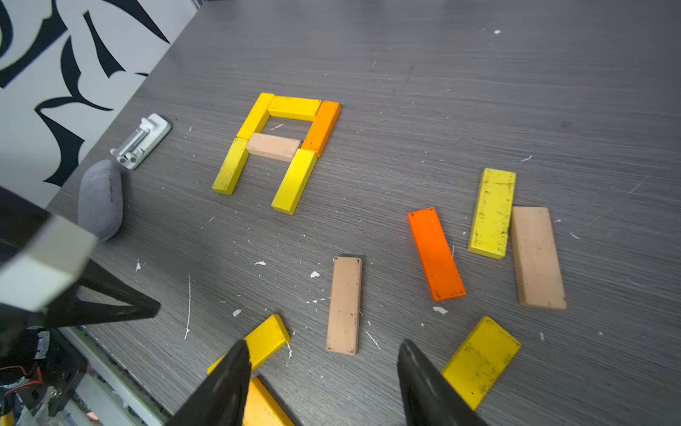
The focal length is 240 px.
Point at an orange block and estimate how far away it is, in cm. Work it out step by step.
Location: (445, 284)
Edges: (421, 259), (450, 250)
Span in pixels = √((450 - 421)² + (259 - 250)²) = 30 px
Actual span ≈ 3.0 cm
Distance from the camera = focal length · actual span / span in pixels = 240 · 3.0 / 30 = 24.0 cm
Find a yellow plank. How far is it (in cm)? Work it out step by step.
Location: (294, 182)
Edges: (281, 210), (307, 150)
Span in pixels = √((307 - 281)² + (210 - 150)²) = 65 px
Actual span ≈ 9.0 cm
Distance from the camera = focal length · actual span / span in pixels = 240 · 9.0 / 65 = 33.2 cm
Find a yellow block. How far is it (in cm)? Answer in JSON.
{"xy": [471, 371], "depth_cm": 20.0}
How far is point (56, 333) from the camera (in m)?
0.353
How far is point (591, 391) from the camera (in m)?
0.186
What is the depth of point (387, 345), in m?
0.236
